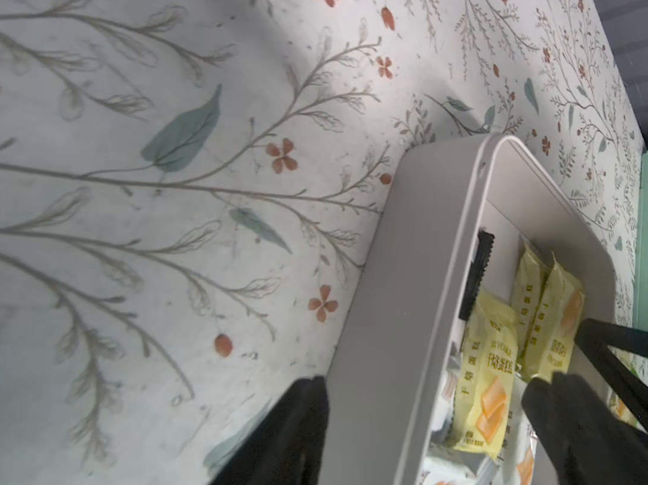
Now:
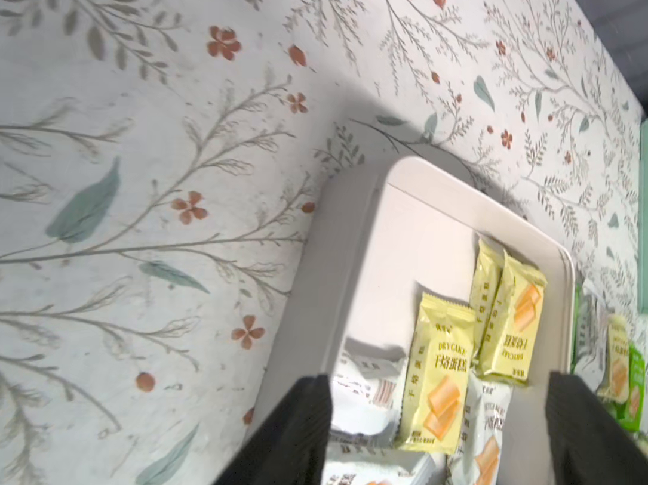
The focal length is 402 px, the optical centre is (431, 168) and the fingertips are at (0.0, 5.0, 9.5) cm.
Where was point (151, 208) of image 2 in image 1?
[247, 149]
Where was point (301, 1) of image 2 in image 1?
out of view
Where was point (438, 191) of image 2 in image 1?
[513, 181]
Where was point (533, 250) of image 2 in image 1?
[581, 256]
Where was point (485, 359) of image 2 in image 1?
[531, 362]
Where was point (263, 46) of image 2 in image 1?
[360, 0]
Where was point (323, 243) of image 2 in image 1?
[403, 218]
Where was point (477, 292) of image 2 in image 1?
[519, 294]
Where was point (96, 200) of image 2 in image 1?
[195, 128]
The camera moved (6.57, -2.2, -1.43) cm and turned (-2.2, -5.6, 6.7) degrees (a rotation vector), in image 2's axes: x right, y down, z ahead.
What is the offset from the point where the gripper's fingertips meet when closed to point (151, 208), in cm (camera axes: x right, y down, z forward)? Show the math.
Same point in image 1: (247, 149)
Lens distortion: small
With the camera's turn undone = (247, 149) rotated by (2.2, 5.6, -6.7) degrees = (291, 153)
Shift in x = 291 - 151 = 140 px
Pixels from centre = 291 - 431 = -140 px
Depth = (focal length · move right - pixels from centre · move ahead) / shift = (402 · 6.57 - (-140) · (-1.43)) / 140 = (2641.14 - 200.2) / 140 = 2440.94 / 140 = 17.4 cm
Right of the camera = (x - centre x) · depth / focal length = (151 - 431) · 17.4 / 402 = -12.1 cm
Down from the camera = (y - centre y) · depth / focal length = (208 - 168) · 17.4 / 402 = 1.7 cm
From the fingertips = (right, down, depth) - fingertips = (-12.1, 1.7, 17.4) - (0.0, 5.0, 9.5) = (-12.1, -3.3, 7.9) cm
Between the fingers? no
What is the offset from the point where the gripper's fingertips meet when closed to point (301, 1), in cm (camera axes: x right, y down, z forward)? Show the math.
Same point in image 1: out of view, so can't triangulate
Depth by eye ≈ 23.7 cm
Right of the camera ≈ -7.7 cm
Down from the camera ≈ -9.2 cm
From the fingertips = (right, down, depth) - fingertips = (-7.7, -9.2, 23.7) - (0.0, 5.0, 9.5) = (-7.7, -14.2, 14.2) cm
Between the fingers? no
